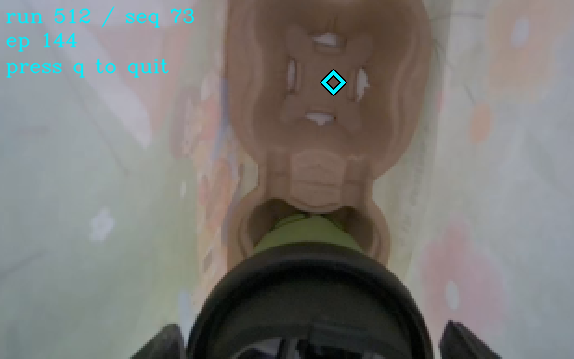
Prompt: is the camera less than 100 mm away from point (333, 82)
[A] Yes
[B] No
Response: B

